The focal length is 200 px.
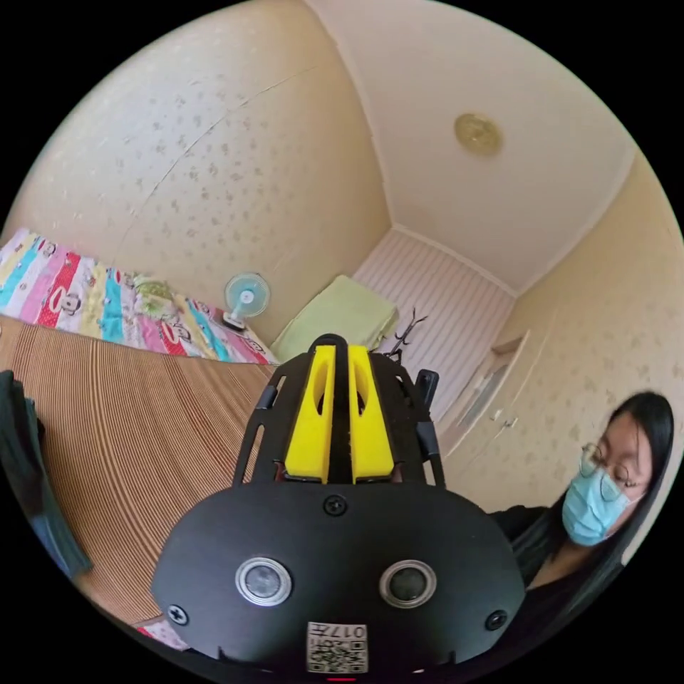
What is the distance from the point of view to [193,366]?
2.813 ft

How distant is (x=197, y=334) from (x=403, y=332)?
2542 millimetres

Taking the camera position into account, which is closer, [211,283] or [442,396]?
[211,283]

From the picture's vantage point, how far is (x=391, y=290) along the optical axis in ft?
9.83

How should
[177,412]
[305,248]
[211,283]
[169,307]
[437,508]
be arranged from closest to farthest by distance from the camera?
[437,508], [177,412], [169,307], [211,283], [305,248]

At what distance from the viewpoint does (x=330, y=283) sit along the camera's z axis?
2832 millimetres

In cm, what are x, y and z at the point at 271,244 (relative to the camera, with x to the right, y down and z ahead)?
(-72.1, -104.8, 177.0)

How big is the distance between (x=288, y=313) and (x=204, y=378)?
70.33 inches

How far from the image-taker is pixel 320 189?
69.22 inches

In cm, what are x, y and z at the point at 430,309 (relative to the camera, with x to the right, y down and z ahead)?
(129.1, -59.8, 282.3)

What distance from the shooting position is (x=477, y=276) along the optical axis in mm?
2735

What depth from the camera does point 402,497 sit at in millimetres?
48

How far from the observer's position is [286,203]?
5.258 feet

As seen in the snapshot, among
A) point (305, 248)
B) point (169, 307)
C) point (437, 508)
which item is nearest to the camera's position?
point (437, 508)

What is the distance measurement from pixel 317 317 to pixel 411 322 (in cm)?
135.5

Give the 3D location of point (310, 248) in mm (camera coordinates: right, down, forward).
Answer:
(-400, -1188, 2176)

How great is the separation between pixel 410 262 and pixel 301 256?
1.82 meters

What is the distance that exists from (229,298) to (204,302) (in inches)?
10.30

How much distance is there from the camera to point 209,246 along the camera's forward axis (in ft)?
4.28

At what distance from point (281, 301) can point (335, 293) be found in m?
0.79

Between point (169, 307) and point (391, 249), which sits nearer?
point (169, 307)

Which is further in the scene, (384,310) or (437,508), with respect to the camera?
(384,310)

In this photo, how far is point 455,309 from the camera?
2734mm
